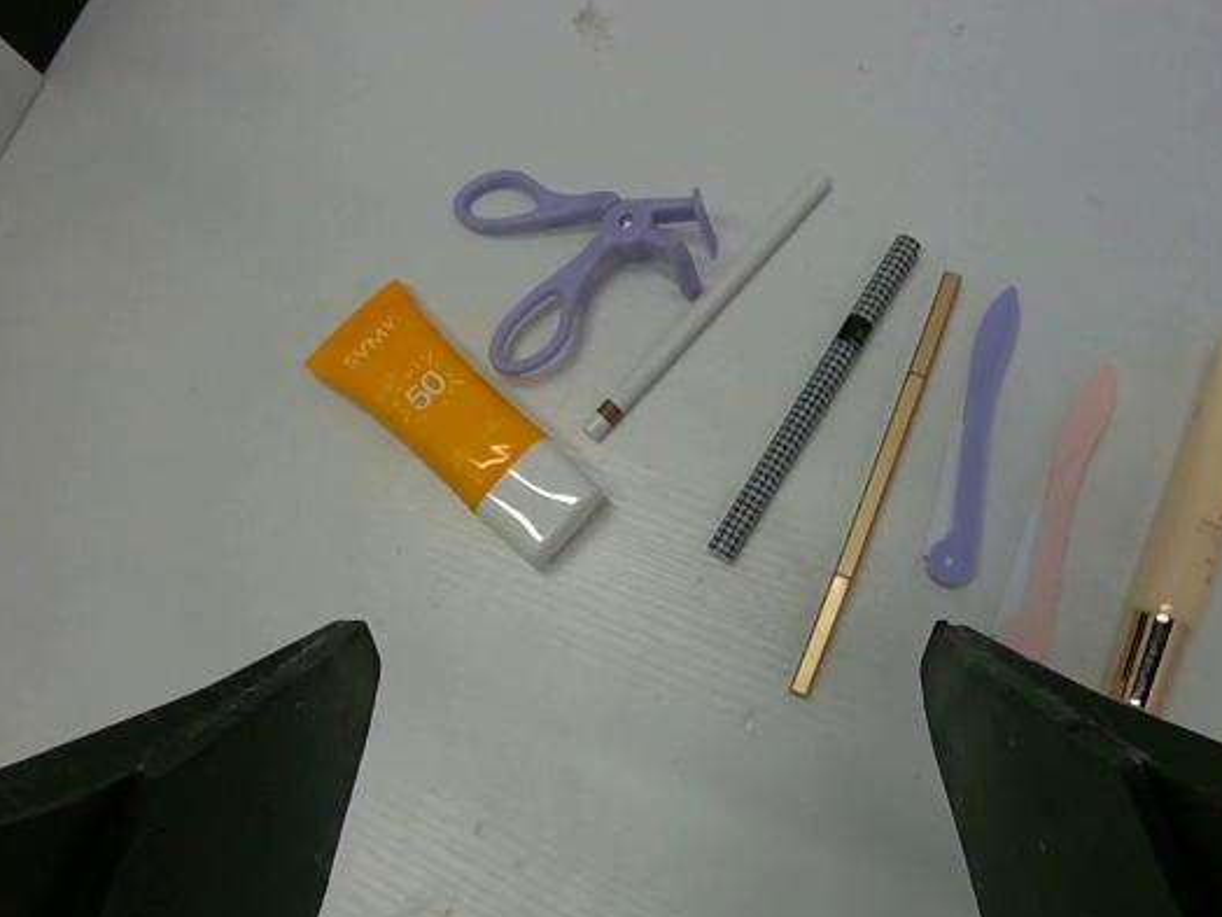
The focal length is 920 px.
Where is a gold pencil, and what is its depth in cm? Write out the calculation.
Position in the image: (878, 484)
Edge pixels: (799, 696), (954, 274)
Span in the image = √((954 - 799)² + (696 - 274)²) = 450 px
Physical span ≈ 15.2 cm
Depth = focal length · physical span / span in the image = 920 · 15.2 / 450 = 31.1 cm
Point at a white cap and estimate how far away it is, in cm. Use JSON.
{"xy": [539, 502], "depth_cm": 29.8}
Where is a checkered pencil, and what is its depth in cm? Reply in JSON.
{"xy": [819, 400], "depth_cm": 30.5}
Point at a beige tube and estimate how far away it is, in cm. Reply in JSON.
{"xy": [1192, 516], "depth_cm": 27.5}
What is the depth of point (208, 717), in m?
0.10
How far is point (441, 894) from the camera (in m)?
0.29
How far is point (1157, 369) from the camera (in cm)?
30.0
